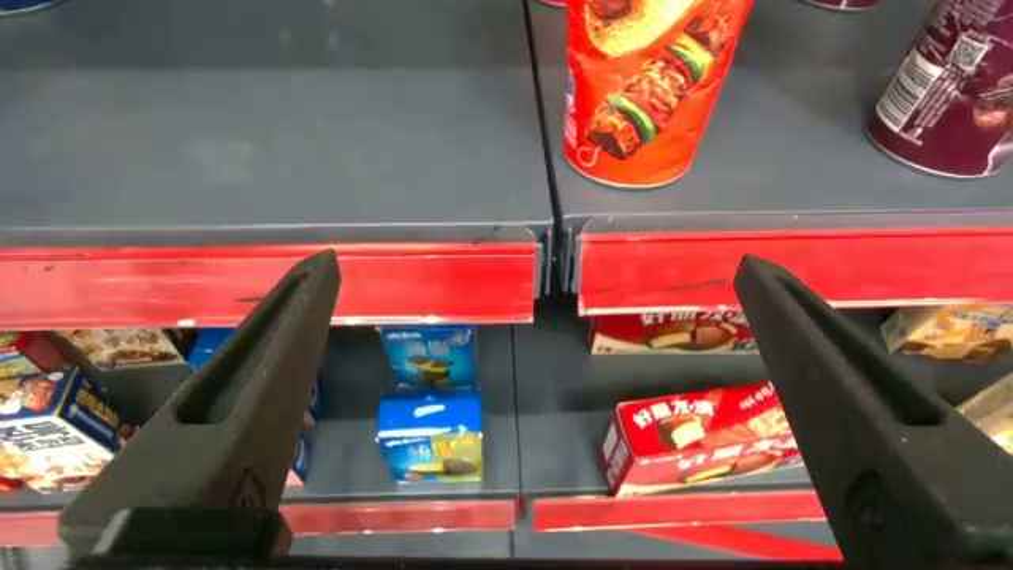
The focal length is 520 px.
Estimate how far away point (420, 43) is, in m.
0.35
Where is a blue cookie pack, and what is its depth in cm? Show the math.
Position in the image: (428, 421)
Edges: (377, 436), (481, 436)
Apparent size = 481 − 377 = 104 px
Physical size ≈ 9.8 cm
Depth = focal length × physical size ÷ apparent size = 520 × 9.8 ÷ 104 = 49.0 cm
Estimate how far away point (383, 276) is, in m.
0.25
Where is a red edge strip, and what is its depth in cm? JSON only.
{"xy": [417, 515], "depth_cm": 58.4}
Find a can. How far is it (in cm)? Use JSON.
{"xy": [649, 46], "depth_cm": 20.6}
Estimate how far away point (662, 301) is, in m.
0.26
